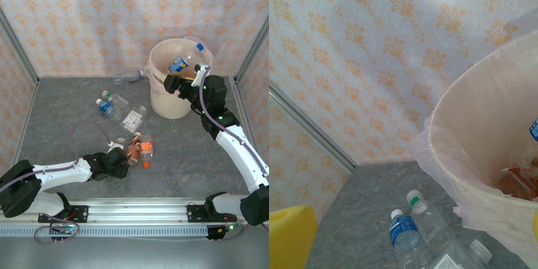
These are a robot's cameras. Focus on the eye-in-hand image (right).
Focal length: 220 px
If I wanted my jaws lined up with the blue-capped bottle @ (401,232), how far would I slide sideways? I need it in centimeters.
left: 4.7

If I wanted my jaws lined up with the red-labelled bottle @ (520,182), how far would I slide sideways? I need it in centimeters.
right: 14.1

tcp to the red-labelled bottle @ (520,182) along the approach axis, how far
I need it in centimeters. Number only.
18.5

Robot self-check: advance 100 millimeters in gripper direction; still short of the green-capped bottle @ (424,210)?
yes

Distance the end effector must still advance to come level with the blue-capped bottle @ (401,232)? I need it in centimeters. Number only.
25.7

